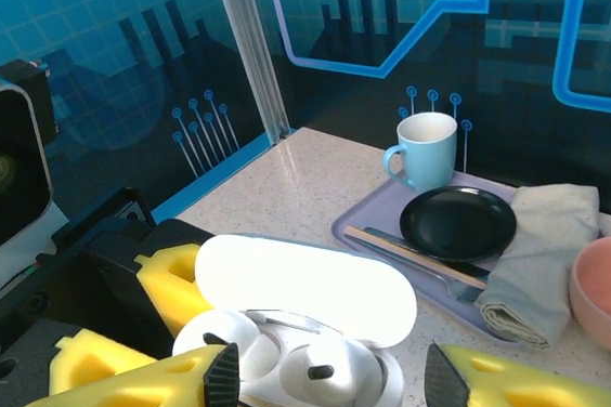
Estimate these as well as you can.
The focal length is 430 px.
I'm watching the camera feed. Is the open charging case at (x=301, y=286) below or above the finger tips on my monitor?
Above.

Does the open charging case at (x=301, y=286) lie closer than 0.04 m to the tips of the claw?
Yes.

